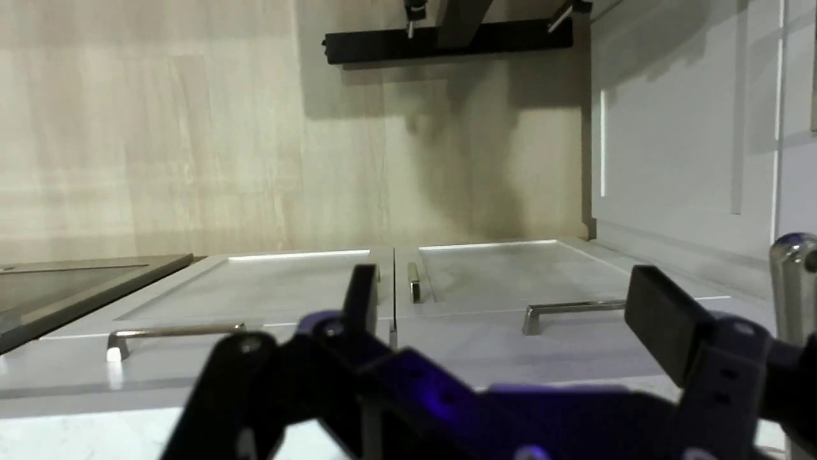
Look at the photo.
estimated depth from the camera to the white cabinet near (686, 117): 31 inches.
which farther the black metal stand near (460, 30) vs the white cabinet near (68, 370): The black metal stand.
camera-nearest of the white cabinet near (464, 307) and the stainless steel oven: The white cabinet.
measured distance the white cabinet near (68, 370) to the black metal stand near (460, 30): 36 inches.
